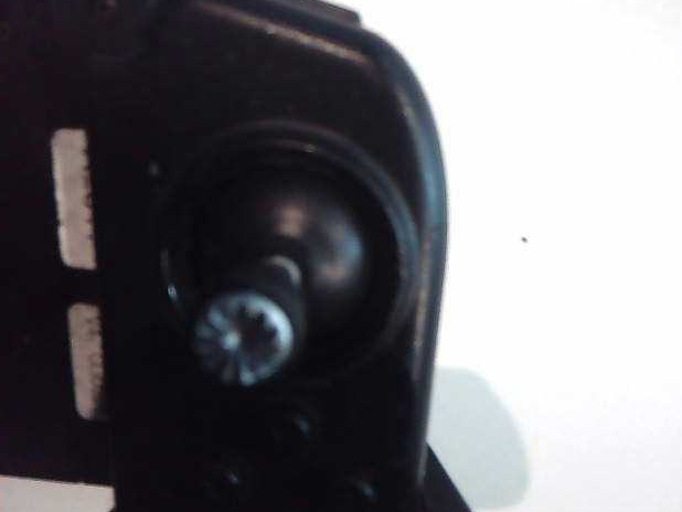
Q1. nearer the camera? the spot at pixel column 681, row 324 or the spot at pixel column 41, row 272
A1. the spot at pixel column 41, row 272

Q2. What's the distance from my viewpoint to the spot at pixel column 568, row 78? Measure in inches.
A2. around 3 inches

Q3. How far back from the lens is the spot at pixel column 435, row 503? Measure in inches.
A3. around 3 inches

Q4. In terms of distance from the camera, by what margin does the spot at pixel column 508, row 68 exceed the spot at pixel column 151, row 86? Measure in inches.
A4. around 1 inch

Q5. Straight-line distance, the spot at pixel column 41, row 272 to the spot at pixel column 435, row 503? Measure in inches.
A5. around 3 inches

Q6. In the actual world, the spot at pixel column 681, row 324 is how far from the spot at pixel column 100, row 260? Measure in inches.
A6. around 4 inches

